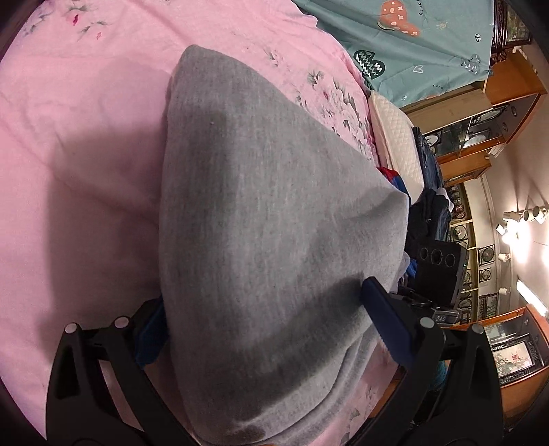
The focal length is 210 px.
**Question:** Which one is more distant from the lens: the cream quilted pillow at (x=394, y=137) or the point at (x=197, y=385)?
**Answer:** The cream quilted pillow at (x=394, y=137)

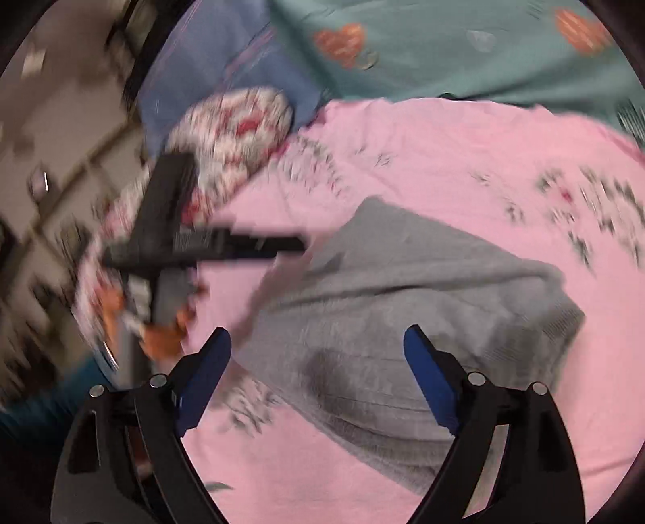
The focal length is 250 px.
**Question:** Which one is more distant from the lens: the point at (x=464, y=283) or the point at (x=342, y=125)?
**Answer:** The point at (x=342, y=125)

